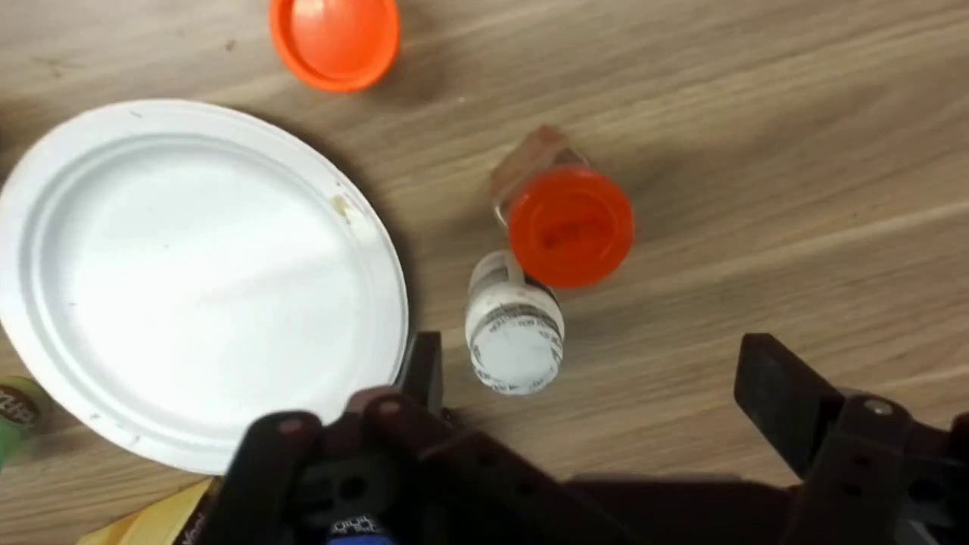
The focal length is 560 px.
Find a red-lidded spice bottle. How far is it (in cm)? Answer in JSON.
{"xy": [563, 209], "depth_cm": 18.9}
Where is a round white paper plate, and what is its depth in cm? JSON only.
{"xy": [203, 296], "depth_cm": 31.4}
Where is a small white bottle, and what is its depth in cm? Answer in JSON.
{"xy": [512, 319], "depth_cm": 22.9}
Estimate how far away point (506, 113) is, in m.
0.282
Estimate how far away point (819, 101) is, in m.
0.280
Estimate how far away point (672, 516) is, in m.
0.088
